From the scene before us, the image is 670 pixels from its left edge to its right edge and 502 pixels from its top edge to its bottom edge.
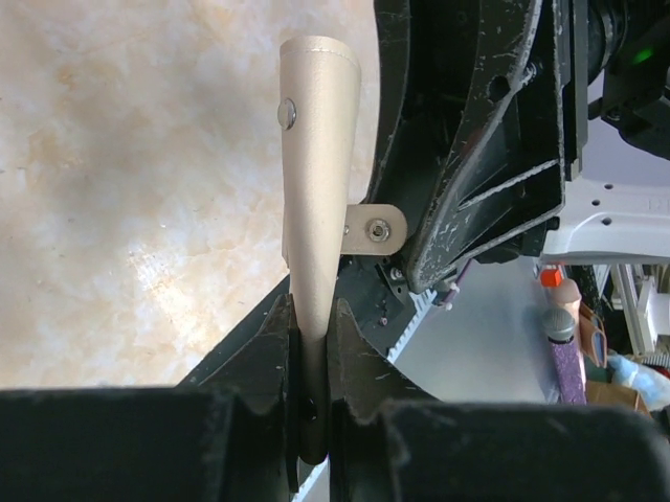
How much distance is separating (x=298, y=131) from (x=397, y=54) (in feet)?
0.363

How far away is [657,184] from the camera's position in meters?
0.405

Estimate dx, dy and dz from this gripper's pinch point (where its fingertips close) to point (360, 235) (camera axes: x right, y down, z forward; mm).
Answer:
(16, -24, 4)

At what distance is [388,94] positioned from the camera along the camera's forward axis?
0.650 feet

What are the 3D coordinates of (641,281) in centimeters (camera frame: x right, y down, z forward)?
(85.9, 8.7, 130.3)

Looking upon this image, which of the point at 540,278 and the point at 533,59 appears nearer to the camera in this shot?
the point at 533,59

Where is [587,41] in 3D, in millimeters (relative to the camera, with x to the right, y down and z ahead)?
(99, -83, 181)

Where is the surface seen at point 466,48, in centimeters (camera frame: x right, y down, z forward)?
(5.4, -8.4, 19.0)

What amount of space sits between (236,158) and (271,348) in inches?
11.39

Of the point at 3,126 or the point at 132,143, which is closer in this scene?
the point at 3,126

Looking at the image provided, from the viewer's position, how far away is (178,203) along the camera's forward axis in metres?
0.324

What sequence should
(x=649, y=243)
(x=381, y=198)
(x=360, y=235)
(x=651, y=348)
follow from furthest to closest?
(x=651, y=348) → (x=649, y=243) → (x=381, y=198) → (x=360, y=235)

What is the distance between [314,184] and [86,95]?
24.4cm

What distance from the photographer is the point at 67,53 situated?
271 mm

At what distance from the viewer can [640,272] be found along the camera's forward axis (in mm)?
1311

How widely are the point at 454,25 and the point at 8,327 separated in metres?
0.277

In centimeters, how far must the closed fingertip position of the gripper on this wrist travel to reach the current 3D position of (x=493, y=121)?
9.5

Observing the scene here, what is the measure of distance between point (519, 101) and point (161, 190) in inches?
9.32

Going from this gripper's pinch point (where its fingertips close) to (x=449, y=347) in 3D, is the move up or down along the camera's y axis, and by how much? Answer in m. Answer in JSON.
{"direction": "down", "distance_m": 0.105}

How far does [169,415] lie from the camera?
1.41 inches

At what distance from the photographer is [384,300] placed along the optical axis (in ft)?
1.596

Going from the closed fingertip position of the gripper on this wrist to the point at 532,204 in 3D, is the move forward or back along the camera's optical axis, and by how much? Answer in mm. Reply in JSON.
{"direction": "forward", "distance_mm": 53}

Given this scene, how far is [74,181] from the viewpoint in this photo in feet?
0.894

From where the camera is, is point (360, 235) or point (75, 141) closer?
point (360, 235)

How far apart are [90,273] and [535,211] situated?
256mm

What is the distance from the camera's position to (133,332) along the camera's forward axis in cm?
29.7

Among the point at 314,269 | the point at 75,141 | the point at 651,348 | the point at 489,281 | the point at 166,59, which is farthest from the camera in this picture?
the point at 651,348
